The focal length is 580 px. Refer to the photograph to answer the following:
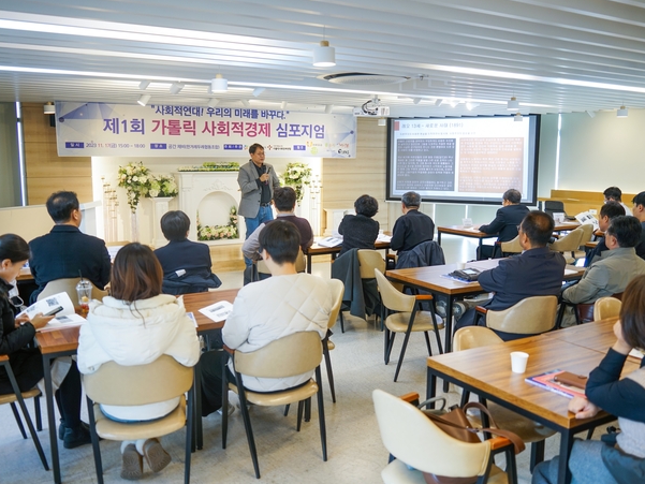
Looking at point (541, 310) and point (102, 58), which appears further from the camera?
point (102, 58)

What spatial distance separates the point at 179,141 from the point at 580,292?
6313 millimetres

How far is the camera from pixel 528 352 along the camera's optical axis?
2.66m

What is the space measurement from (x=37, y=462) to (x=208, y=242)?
21.9ft

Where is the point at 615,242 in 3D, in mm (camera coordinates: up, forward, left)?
(0, 4135, -2088)

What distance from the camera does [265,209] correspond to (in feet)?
24.9

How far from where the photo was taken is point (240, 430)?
3.47 meters

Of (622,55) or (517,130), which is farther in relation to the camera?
(517,130)

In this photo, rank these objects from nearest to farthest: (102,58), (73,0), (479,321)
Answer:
1. (73,0)
2. (479,321)
3. (102,58)

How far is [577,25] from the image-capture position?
13.1 ft

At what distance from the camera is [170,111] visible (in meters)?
8.65

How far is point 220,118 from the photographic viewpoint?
899 cm

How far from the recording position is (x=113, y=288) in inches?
102

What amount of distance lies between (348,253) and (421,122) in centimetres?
586

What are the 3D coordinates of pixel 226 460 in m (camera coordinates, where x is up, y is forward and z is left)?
(-1.18, 3.14, 0.52)

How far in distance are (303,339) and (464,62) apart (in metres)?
3.63

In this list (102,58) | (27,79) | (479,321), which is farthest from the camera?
(27,79)

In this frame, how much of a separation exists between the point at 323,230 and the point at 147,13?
7.37 meters

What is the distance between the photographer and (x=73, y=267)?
367 centimetres

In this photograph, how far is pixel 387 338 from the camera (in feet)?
15.3

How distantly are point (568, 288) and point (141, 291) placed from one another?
3186 mm

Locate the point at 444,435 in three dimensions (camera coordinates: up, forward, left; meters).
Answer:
(-0.61, 1.84, -0.39)

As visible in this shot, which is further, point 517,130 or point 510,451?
point 517,130
